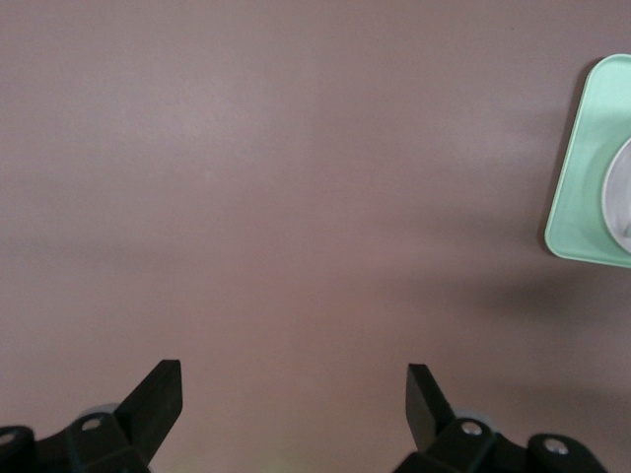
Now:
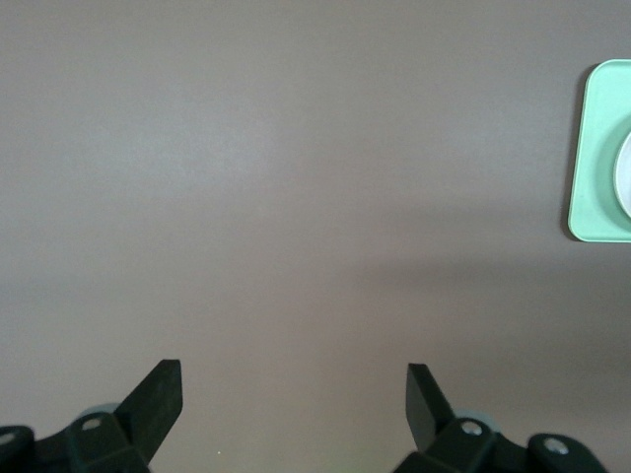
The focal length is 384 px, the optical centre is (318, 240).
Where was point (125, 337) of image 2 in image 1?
[50, 297]
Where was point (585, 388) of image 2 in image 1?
[539, 416]
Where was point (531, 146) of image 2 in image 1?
[515, 142]
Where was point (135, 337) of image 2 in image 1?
[60, 299]
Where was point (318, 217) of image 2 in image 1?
[269, 193]
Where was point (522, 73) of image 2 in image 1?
[515, 57]
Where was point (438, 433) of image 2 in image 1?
on the gripper
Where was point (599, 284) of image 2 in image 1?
[571, 305]
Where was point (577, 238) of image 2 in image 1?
[552, 253]
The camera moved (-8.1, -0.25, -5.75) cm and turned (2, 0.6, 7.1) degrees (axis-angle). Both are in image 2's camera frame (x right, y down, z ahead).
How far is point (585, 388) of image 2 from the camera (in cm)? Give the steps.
Match in image 1: (539, 416)
Lens distortion: small
Without the rotation = (539, 416) rotated by (-2, -0.6, -7.1) degrees = (558, 402)
Shift in x = 558 - 585 = -27 px
Pixels from centre = 558 - 318 = 240 px
Depth = (focal length * move right - pixels from centre * move ahead) / shift = (384 * (-8.1) - 240 * (-5.75)) / (-27) = (-3110.4 - (-1380)) / (-27) = -1730.4 / (-27) = 64.1 cm
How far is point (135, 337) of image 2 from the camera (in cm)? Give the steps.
Match in image 1: (60, 299)
Lens distortion: small
Without the rotation = (60, 299) rotated by (-2, -0.6, -7.1) degrees = (62, 345)
Shift in x = 62 - 135 = -73 px
Pixels from centre = 62 - 318 = -256 px
Depth = (focal length * move right - pixels from centre * move ahead) / shift = (384 * (-8.1) - (-256) * (-5.75)) / (-73) = (-3110.4 - 1472) / (-73) = -4582.4 / (-73) = 62.8 cm
